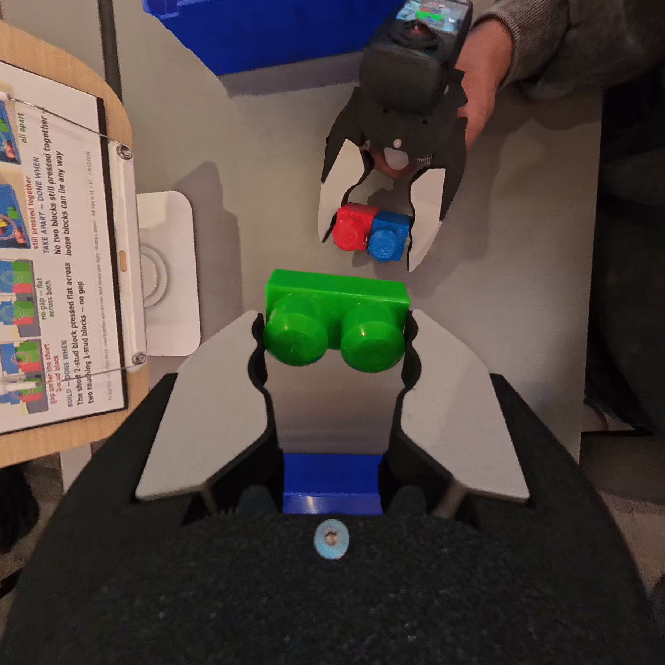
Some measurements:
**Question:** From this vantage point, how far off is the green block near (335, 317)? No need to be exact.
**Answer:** It's 13 centimetres away.

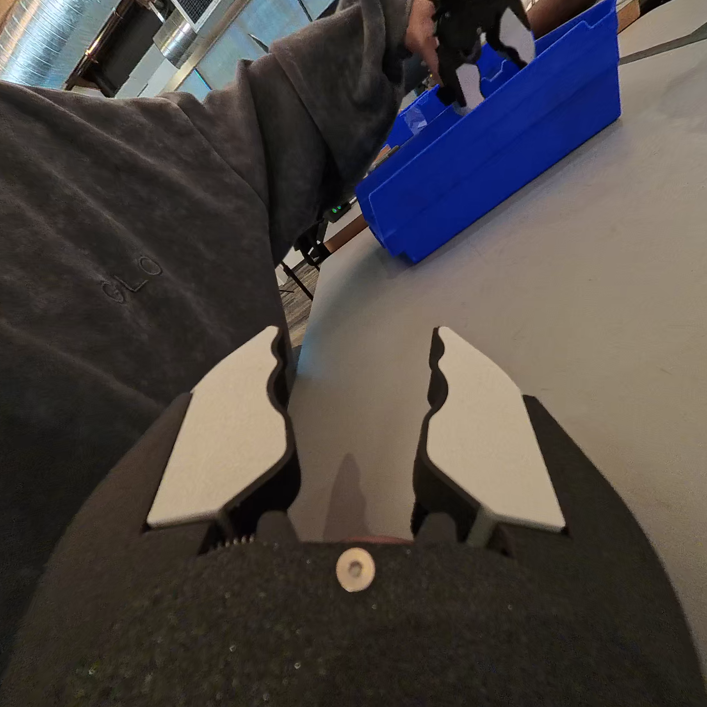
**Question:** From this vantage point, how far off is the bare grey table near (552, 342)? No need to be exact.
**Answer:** It's 19 centimetres away.

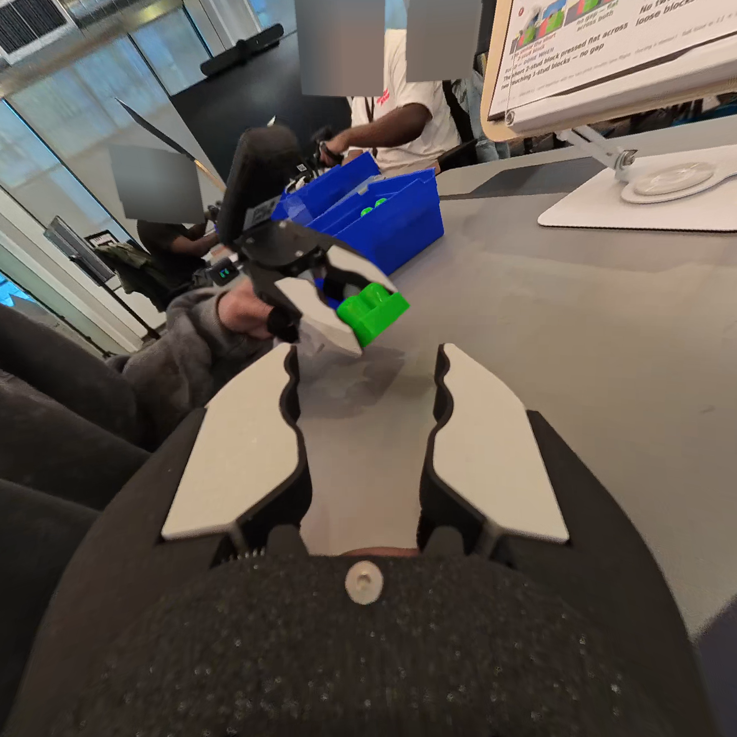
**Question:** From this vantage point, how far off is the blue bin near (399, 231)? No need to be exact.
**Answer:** It's 49 centimetres away.

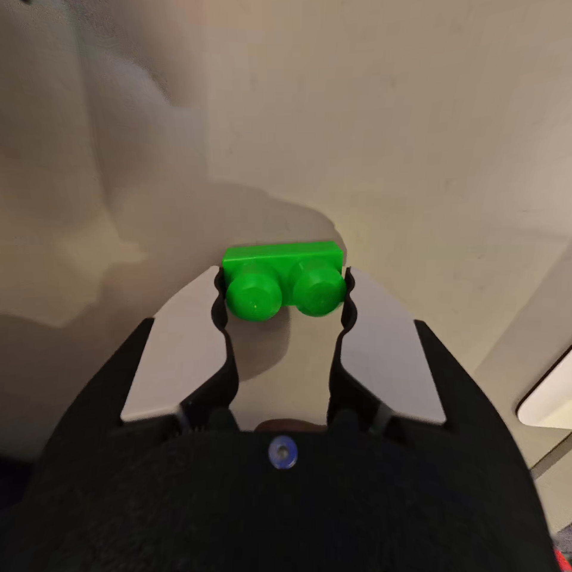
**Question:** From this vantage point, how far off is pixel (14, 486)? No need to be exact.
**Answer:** It's 21 centimetres away.

